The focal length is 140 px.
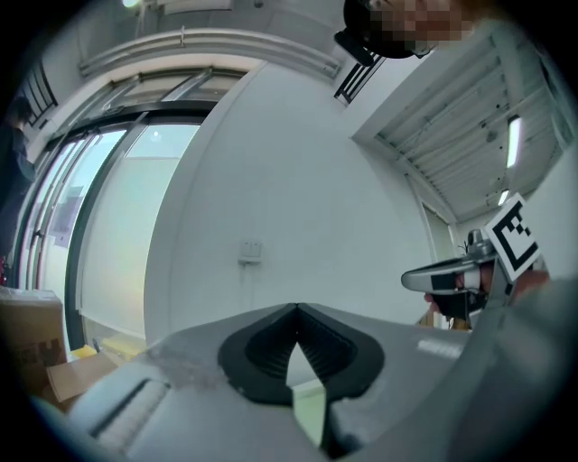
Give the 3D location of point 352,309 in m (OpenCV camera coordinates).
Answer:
(0.286, 0.359, 0.571)

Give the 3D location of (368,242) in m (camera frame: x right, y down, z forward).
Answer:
(0.451, 0.047, 0.744)

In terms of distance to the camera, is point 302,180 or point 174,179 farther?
point 302,180

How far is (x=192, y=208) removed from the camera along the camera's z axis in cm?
45.1

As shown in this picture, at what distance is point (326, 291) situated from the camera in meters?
0.56

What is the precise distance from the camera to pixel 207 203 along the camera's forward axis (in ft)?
1.57

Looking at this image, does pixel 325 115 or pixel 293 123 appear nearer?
pixel 293 123

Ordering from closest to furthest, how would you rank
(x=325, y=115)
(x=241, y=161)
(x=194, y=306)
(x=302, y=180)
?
(x=194, y=306) < (x=241, y=161) < (x=302, y=180) < (x=325, y=115)

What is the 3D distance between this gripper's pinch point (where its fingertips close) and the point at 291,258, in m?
0.44

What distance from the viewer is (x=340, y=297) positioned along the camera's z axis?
0.57 m

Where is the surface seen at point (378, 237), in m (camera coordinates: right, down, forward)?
(0.556, 0.022, 0.793)

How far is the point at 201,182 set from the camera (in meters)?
0.49

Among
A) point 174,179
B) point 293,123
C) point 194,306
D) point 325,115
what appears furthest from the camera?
point 325,115

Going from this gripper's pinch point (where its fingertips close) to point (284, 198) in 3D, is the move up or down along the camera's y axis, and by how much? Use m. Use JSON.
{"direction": "up", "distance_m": 0.223}

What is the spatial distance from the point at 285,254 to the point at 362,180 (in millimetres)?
830

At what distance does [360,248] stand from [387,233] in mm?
346

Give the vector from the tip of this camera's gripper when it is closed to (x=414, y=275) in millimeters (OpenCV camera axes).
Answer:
(163, 5, 38)

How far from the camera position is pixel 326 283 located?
1.862 ft

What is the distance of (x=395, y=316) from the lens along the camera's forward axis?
65.9 centimetres

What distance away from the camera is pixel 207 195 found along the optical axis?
0.49 meters

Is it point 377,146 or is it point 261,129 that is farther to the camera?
point 377,146

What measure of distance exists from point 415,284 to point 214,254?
1.778 ft

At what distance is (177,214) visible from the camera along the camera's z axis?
1.342 ft

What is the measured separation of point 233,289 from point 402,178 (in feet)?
6.69

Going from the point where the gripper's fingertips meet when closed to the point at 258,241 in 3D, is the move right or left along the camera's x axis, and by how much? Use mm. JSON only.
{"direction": "left", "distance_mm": 140}

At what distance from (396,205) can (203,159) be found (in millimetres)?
1455

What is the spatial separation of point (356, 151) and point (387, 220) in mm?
675
